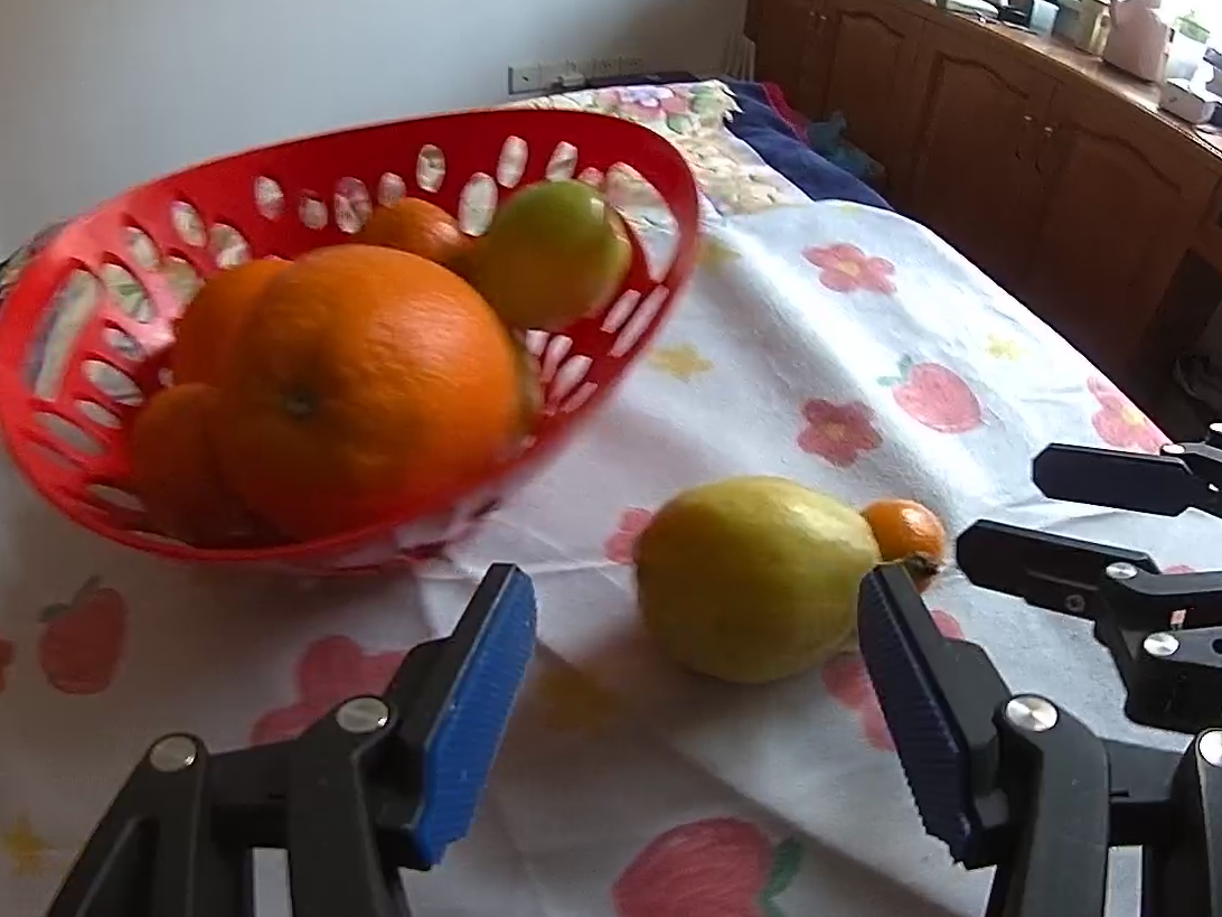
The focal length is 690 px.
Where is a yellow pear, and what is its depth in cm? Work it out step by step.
Position in the image: (757, 579)
Opposite edges: (713, 678), (783, 478)
Size in the image = √((783 - 713)² + (678 - 478)²) = 212 px
True size ≈ 5.9 cm
Depth = focal length × true size / size in the image = 690 × 5.9 / 212 = 19.2 cm
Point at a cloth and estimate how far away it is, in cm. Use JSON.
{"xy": [661, 780], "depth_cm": 17.7}
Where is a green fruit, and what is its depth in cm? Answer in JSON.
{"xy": [555, 254], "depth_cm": 21.3}
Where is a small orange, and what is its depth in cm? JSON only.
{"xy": [908, 531], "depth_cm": 21.4}
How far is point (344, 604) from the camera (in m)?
0.203
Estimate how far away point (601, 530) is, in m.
0.240
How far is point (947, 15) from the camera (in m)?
1.303
